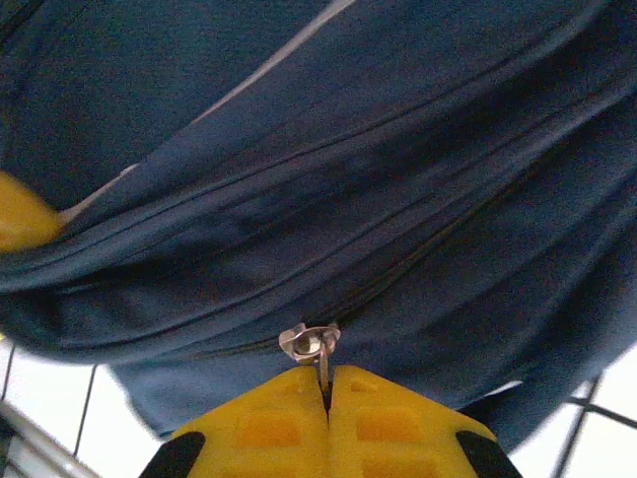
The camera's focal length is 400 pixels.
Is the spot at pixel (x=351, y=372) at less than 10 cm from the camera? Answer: yes
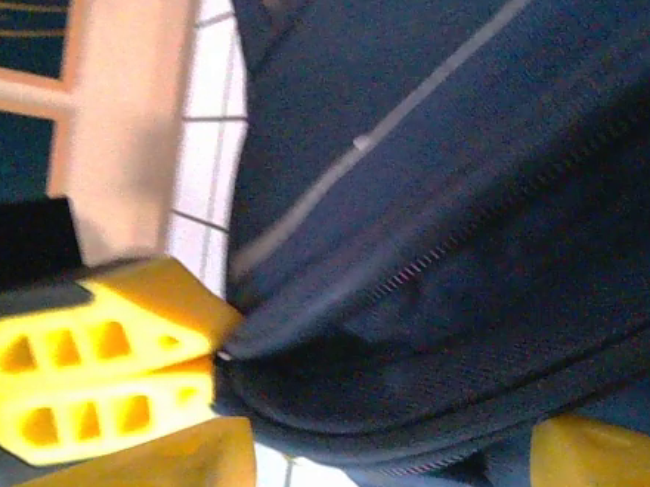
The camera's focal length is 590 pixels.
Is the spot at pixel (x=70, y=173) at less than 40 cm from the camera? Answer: no
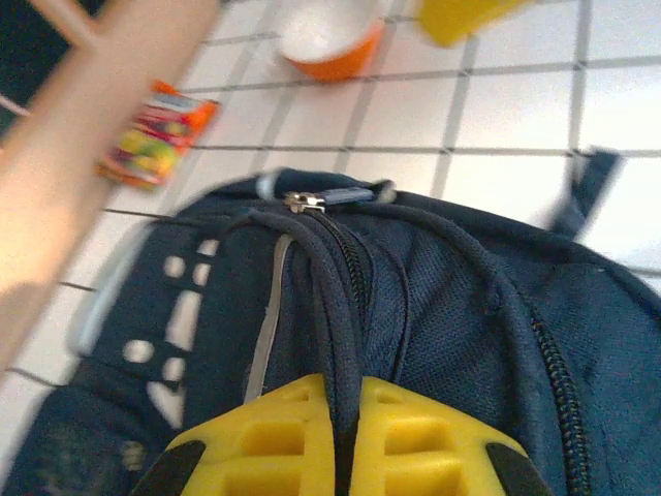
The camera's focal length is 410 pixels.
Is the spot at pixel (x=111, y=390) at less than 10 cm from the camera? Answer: no
